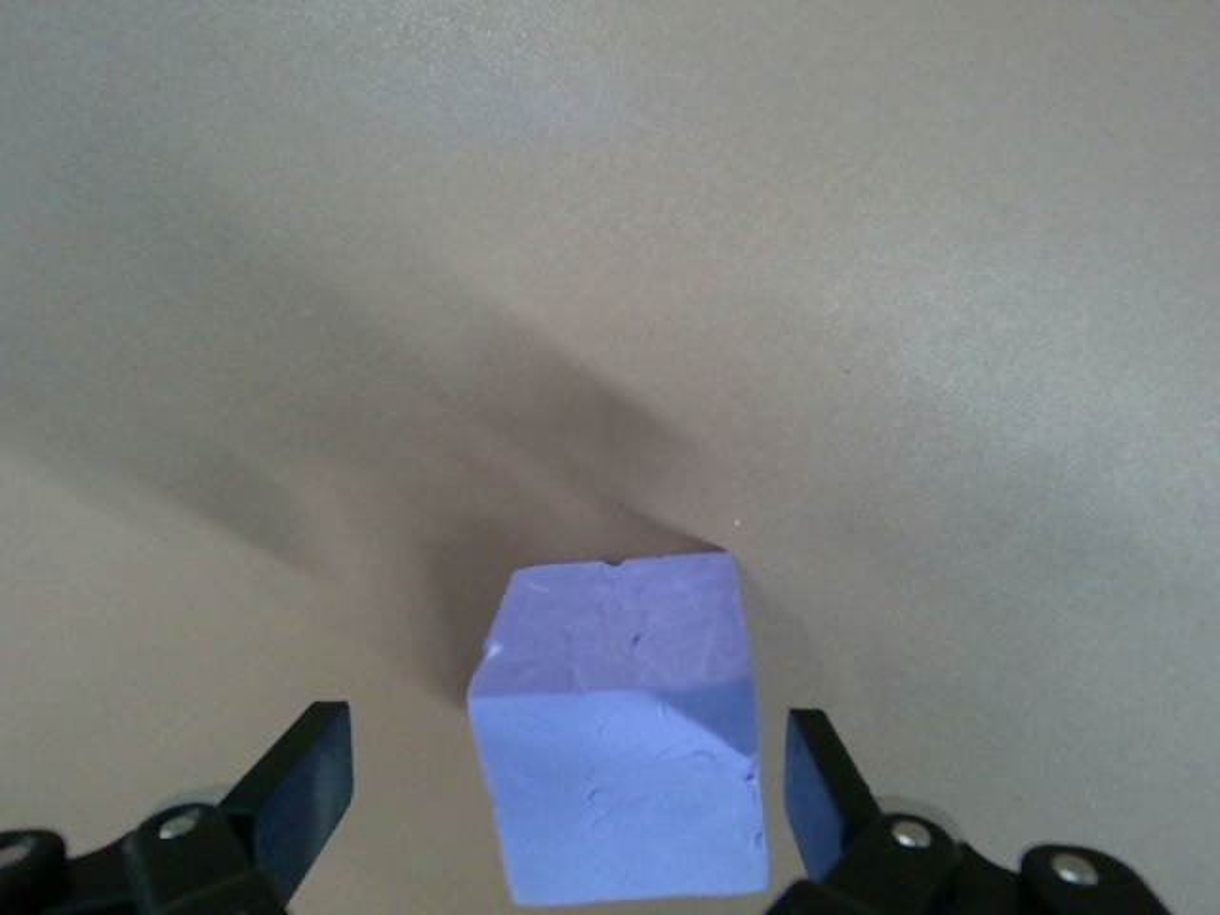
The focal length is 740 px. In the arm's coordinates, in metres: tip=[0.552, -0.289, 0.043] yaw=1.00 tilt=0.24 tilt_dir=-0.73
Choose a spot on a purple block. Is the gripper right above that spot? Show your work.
Purple block: pixel (612, 687)
Spot straight below the gripper: (569, 745)
Gap right in the image ≈ 0.010 m
Gap up in the image ≈ 0.021 m
Image right, in the arm's axes = (cos(yaw), sin(yaw)) = (cos(1.00), sin(1.00)) = (0.540, 0.841)
Image up, in the arm's axes = (-sin(yaw), cos(yaw)) = (-0.841, 0.540)
Move = gap right · image right + gap up · image up = 0.010 · (0.540, 0.841) + 0.021 · (-0.841, 0.540) = (-0.012, 0.020) m
Goal = tip + move = (0.552, -0.289) + (-0.012, 0.020) = (0.540, -0.269) m
Length of the move = √((-0.012)² + 0.020²) = 0.023 m
Lined up (within 0.02 m)? 0.023 ≥ 0.02, so no
